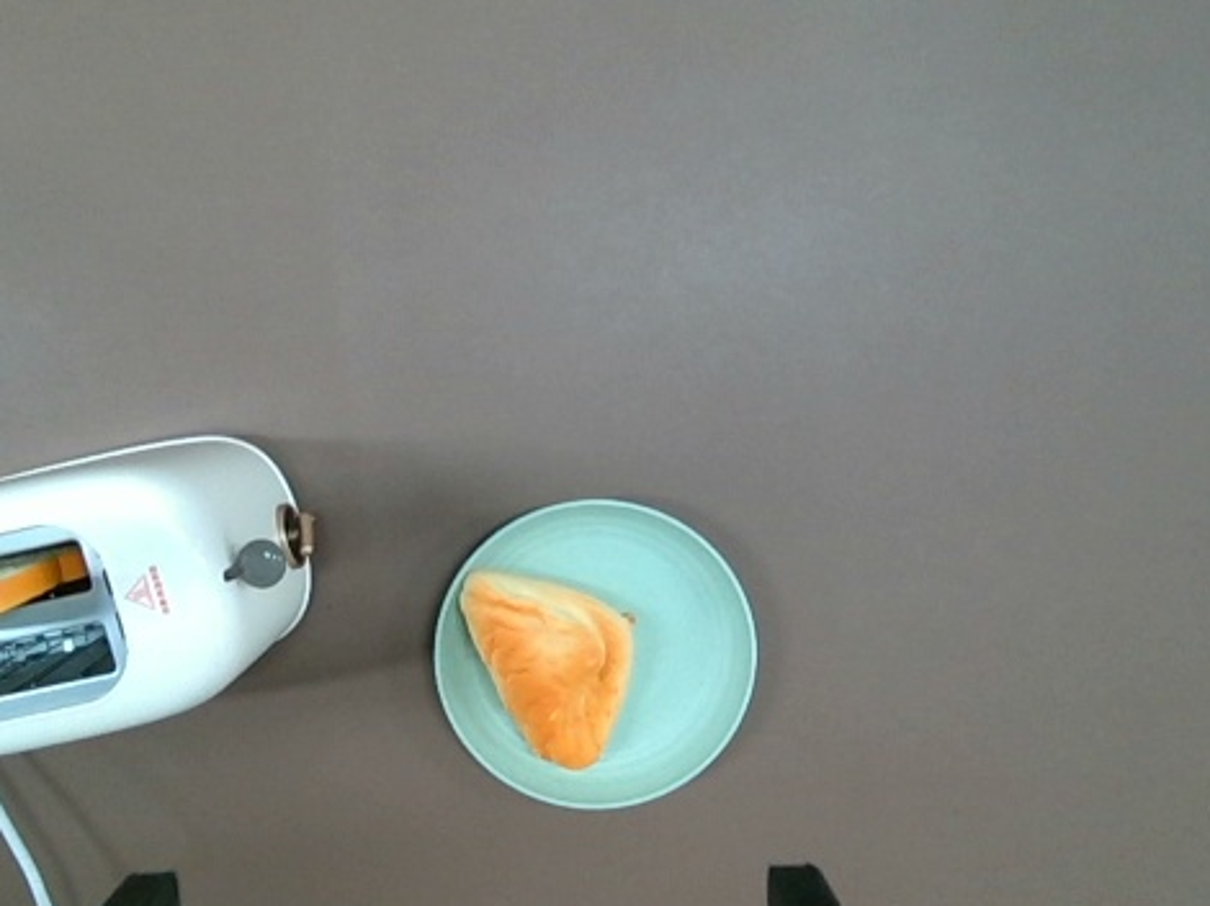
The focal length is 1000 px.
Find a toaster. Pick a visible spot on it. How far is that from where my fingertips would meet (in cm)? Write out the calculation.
Where the fingertips would meet: pixel (484, 860), depth: about 15.5 cm
Toaster: pixel (178, 536), depth: about 46.9 cm
Forward = object depth - fingertip depth = 46.9 - 15.5 = 31.4 cm
Right of the fingertips: about -16.4 cm
Down from the fingertips: about -4.5 cm
Distance = sqrt(forward^2 + right^2 + down^2) = sqrt(31.4^2 + (-16.4)^2 + (-4.5)^2) = 35.7 cm
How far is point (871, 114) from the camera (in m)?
0.578
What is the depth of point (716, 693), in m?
0.626
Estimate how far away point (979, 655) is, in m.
0.627
